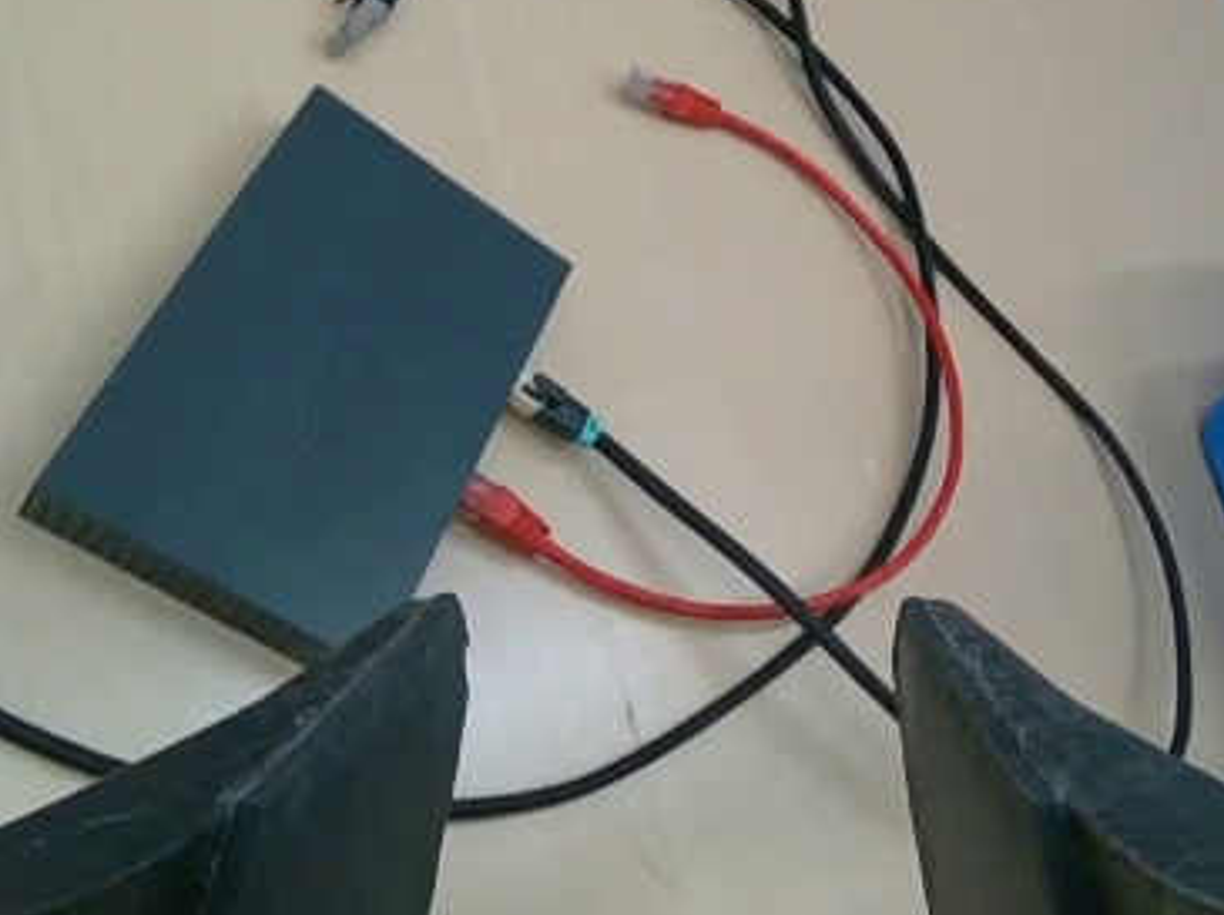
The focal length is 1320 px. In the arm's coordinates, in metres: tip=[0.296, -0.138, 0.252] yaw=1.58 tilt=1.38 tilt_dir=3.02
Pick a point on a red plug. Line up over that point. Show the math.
Red plug: pixel (494, 507)
Going straight down, the gripper lands at: (175, 892)
Error right in the image ~ 0.070 m
Error up in the image ~ 0.117 m
Image right, in the arm's axes = (cos(yaw), sin(yaw)) = (cos(1.58), sin(1.58)) = (-0.009, 1.000)
Image up, in the arm's axes = (-sin(yaw), cos(yaw)) = (-1.000, -0.009)
Move = error right * image right + error up * image up = 0.070 * (-0.009, 1.000) + 0.117 * (-1.000, -0.009) = (-0.118, 0.069) m
Goal = tip + move = (0.296, -0.138) + (-0.118, 0.069) = (0.178, -0.069) m
Distance to move = sqrt((-0.118)**2 + 0.069**2) = 0.137 m
Lined up already (within 0.02 m)? 0.137 >= 0.02, so no
